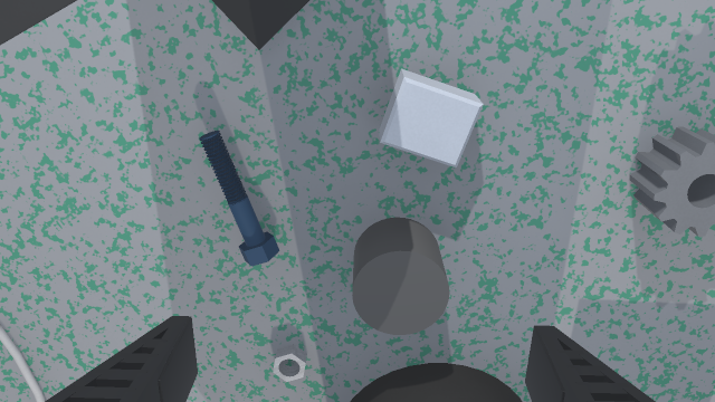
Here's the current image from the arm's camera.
Input: What's the z-distance of the bolt at (239, 202) from the camera in centimeters? Reply in plain English.
Output: In camera coordinates, the bolt at (239, 202) has a depth of 21.2 centimetres.
Input: What depth does the camera see the nut at (287, 370) at in centimeters? Reply in plain English.
Output: The distance from the camera to the nut at (287, 370) is 24.8 centimetres.
Input: Find the depth of the surface at (2, 74). [centimeters] Reply in plain English.
Output: As far as I can tell, the surface at (2, 74) is 20.6 centimetres from the camera.
Input: For this image, determine the depth of the gear at (674, 179). [centimeters] Reply in plain English.
Output: The distance between the lens and the gear at (674, 179) is 19.6 centimetres.
Input: What's the extra depth of the surface at (226, 312) beyond the surface at (15, 82) in centimeters? Reply in plain English.
Output: The front-to-back separation from the surface at (15, 82) back to the surface at (226, 312) is 3.5 centimetres.
Input: For this image, determine the depth of the cylinder at (399, 277). [centimeters] Reply in plain English.
Output: The depth at the cylinder at (399, 277) is 20.2 centimetres.
Input: depth from camera for the block at (429, 118)
[centimeters] Reply in plain English.
Output: The block at (429, 118) is at a depth of 19.1 centimetres.
Input: Which is the more faraway one, the surface at (264, 8) or the surface at (564, 290)? Reply in plain English.
Output: Ranking the surface at (264, 8) and the surface at (564, 290) by depth, the farther comes out as the surface at (564, 290).
